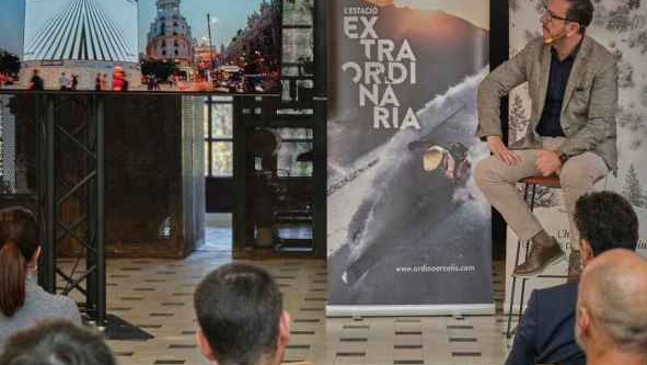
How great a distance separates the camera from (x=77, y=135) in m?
11.0

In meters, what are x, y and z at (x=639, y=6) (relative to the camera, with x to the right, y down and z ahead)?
(1.69, -0.94, 7.49)

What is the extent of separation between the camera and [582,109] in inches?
258

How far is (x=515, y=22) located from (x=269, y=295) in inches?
188

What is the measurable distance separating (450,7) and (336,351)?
205 cm

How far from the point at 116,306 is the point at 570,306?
4860mm

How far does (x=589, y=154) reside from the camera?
6.51 m

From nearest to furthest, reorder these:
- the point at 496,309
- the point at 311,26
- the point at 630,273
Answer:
the point at 630,273
the point at 496,309
the point at 311,26

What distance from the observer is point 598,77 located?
6518mm

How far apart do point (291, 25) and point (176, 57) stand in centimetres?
397

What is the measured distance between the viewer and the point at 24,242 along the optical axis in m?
4.71

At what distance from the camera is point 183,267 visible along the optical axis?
10.3 meters

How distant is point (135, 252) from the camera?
1094cm

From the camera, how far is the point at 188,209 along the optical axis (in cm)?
1110

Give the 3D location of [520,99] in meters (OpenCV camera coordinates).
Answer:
(1.05, -0.44, 7.49)

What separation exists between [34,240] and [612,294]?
2.40 meters

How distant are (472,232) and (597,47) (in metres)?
1.51

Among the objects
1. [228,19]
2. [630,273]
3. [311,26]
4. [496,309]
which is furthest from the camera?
[311,26]

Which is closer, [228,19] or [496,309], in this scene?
[228,19]

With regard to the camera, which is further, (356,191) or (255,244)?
(255,244)

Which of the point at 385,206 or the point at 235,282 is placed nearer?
the point at 235,282

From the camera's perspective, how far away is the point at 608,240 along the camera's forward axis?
4.32 m

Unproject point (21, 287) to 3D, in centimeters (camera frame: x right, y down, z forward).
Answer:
(-98, 34, 463)
